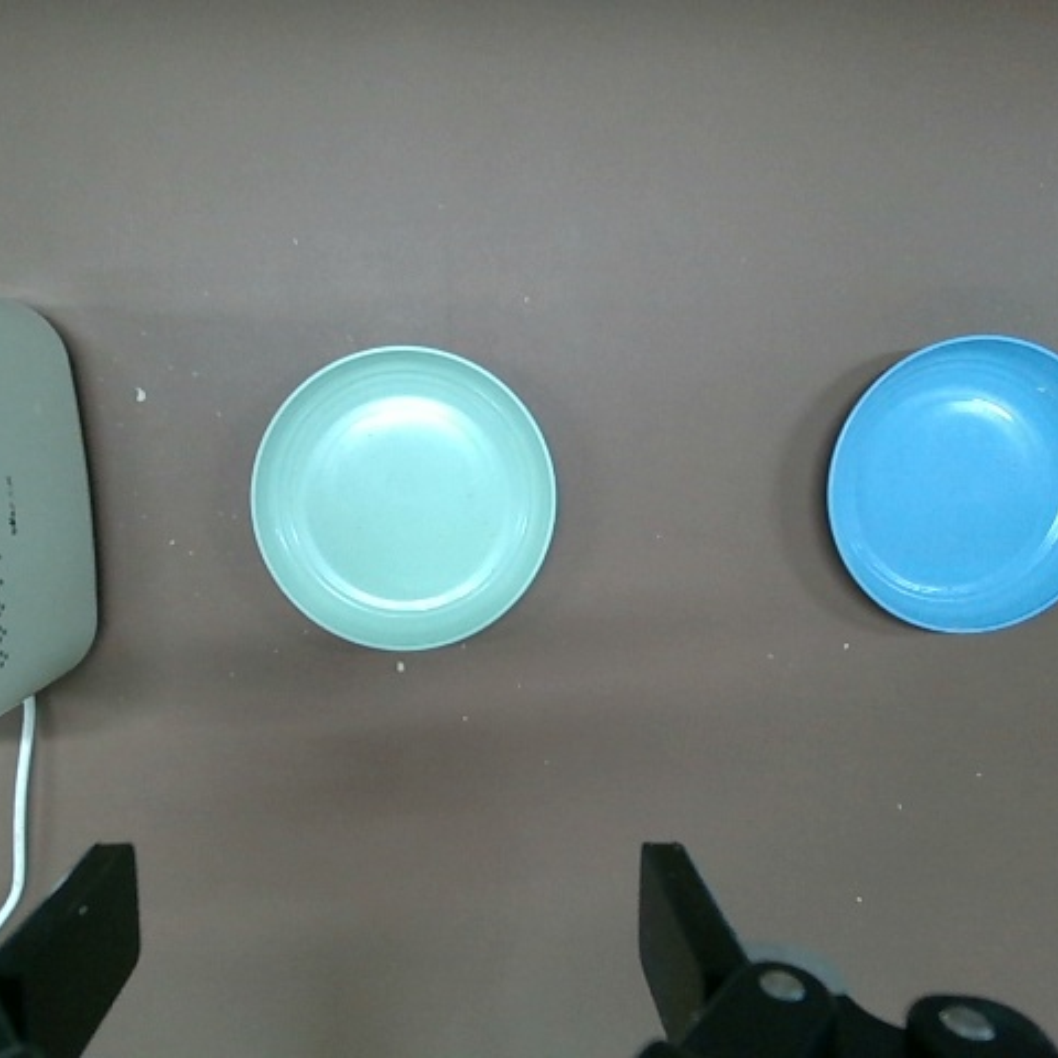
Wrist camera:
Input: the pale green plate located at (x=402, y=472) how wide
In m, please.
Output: approx. 0.196 m
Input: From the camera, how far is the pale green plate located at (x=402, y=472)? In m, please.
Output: approx. 0.568 m
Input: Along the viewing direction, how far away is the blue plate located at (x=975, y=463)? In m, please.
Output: approx. 0.569 m
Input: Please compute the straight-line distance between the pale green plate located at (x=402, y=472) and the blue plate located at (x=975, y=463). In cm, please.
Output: approx. 38.5 cm
